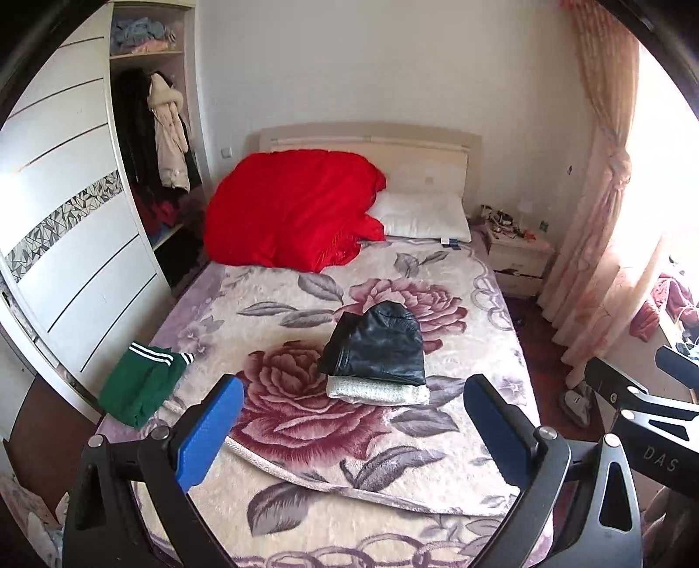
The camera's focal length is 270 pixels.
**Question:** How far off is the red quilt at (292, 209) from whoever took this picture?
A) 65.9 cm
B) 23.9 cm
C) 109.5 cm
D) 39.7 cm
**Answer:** C

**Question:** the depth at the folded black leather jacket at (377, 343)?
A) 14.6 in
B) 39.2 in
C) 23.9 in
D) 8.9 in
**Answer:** C

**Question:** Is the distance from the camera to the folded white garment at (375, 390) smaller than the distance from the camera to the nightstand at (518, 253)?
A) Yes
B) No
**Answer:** A

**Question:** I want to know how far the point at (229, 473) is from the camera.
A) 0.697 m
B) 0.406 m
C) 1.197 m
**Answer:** B

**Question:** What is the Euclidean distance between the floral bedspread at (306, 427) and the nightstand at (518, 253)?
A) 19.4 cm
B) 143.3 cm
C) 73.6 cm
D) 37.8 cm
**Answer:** B

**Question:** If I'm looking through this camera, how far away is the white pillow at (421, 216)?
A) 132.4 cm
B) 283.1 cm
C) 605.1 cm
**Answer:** A

